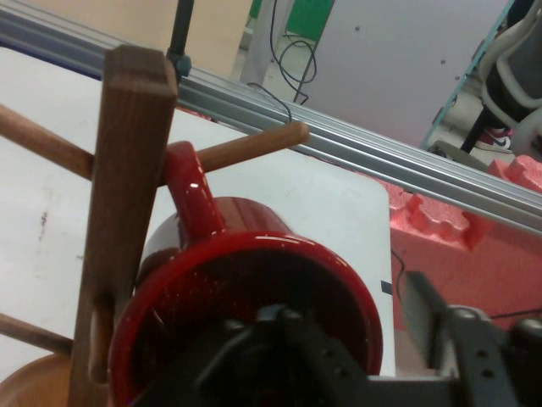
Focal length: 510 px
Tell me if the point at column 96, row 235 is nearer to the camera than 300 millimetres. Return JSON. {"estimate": true}
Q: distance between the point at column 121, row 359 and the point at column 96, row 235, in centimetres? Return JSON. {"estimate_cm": 5.3}
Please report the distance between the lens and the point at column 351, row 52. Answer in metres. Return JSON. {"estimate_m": 1.029}
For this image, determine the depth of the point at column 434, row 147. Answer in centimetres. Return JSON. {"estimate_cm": 184.6}
